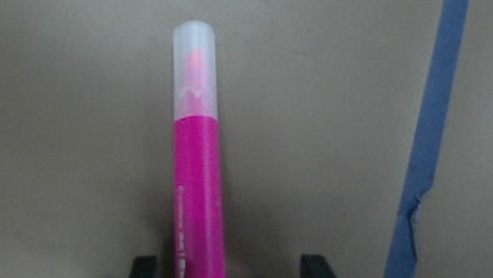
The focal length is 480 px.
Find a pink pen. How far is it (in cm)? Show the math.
Location: (198, 206)
Edges: (175, 191), (220, 190)
Size in the image = √((220 − 175)² + (191 − 190)²) = 45 px
True size ≈ 1.5 cm
Depth = focal length × true size ÷ size in the image = 480 × 1.5 ÷ 45 = 16.0 cm
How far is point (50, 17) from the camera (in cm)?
18.8
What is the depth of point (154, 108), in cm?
17.9
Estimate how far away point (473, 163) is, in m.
0.18
